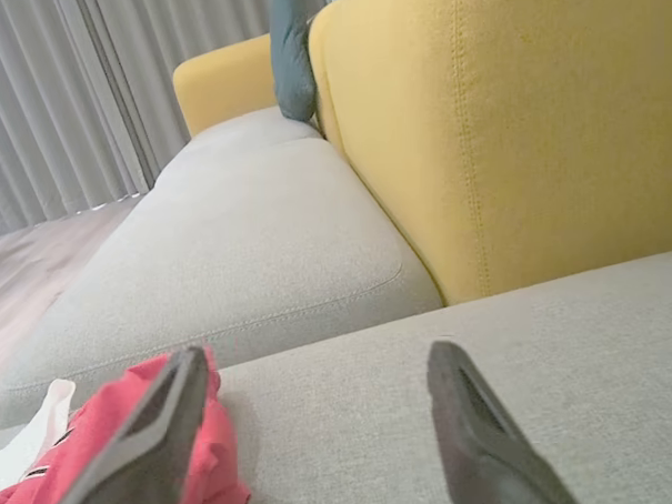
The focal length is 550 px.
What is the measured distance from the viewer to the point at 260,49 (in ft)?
8.877

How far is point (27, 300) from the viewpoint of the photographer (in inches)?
82.94

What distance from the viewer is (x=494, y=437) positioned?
0.083 meters

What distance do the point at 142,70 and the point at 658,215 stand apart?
3.548 meters

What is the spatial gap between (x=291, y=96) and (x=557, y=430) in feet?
5.583

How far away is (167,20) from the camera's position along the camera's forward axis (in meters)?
3.488

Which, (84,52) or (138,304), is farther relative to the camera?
(84,52)

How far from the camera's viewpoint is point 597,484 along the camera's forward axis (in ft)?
0.782

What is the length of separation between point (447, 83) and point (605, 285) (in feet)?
0.747

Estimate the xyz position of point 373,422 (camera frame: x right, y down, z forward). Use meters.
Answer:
(0.022, 0.100, 0.314)

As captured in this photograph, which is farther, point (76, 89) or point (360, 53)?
point (76, 89)

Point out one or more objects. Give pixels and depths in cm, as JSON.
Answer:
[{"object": "yellow backrest", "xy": [542, 98], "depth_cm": 50.1}]

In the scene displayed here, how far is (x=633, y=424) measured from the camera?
0.268m

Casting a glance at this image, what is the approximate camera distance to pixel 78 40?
3.429 m

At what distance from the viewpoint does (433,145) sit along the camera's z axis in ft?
1.854

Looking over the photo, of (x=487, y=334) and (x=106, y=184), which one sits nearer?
(x=487, y=334)

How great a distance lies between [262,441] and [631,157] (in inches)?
16.73

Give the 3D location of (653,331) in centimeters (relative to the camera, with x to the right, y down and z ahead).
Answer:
(19.6, 4.9, 34.2)
